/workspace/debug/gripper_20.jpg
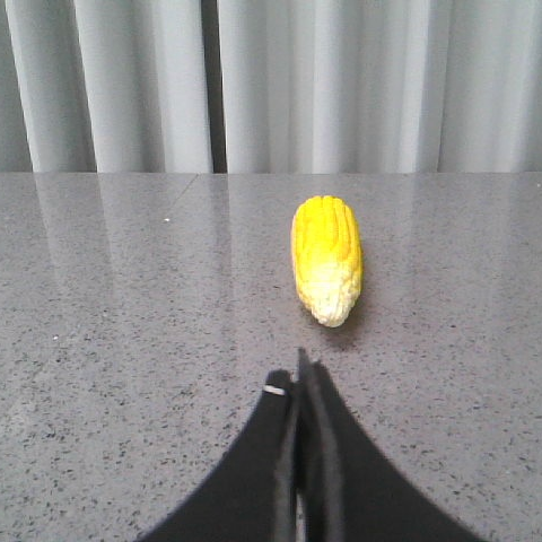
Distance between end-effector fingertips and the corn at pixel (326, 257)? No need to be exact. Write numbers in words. twenty-three centimetres
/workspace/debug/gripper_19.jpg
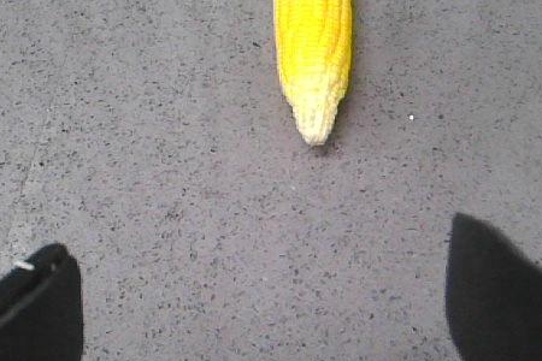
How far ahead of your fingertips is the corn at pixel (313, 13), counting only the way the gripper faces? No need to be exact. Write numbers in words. twenty-five centimetres
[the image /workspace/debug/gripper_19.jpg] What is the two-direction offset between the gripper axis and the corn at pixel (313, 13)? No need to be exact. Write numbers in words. three centimetres right, one centimetre up
